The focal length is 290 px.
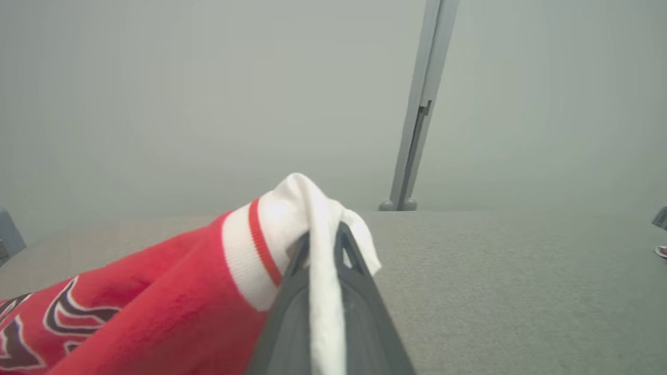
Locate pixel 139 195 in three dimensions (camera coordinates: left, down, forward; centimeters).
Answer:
(45.9, 1.8, 68.0)

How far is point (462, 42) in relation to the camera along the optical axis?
0.656 m

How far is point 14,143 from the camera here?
0.587 metres

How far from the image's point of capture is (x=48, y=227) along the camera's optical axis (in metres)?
0.675

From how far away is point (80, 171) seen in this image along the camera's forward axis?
2.088 feet

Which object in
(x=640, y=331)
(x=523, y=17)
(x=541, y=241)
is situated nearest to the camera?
(x=640, y=331)

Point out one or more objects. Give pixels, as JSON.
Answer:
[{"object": "garment", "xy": [132, 314]}]

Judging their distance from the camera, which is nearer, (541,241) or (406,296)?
(406,296)

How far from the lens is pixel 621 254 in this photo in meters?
0.408

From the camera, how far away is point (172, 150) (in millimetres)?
651

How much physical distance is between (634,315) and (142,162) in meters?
0.860

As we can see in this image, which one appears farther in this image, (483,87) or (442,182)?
(442,182)

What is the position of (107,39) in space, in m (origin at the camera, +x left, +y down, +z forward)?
(0.421, -0.278, 0.545)

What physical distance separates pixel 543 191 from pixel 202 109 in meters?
0.956

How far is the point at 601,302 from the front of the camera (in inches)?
12.06

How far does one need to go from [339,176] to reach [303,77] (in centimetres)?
24.6

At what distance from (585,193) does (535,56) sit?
1.619 feet

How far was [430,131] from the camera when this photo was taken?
74.0cm
